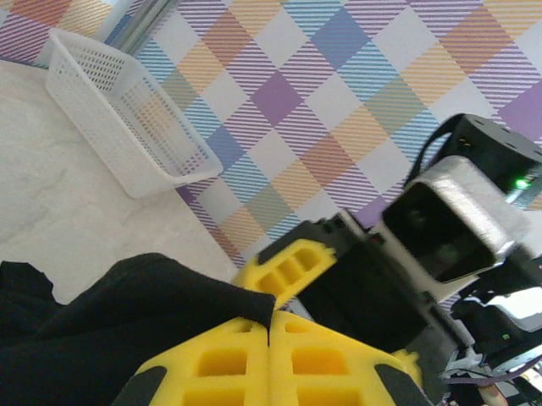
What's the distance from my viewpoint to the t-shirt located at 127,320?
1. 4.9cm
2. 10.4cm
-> 2.
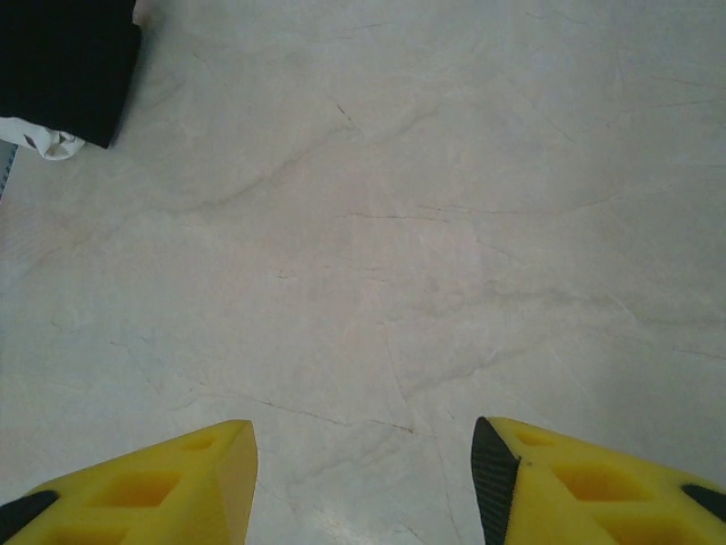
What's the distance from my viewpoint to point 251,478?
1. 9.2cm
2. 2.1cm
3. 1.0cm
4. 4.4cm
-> 1.
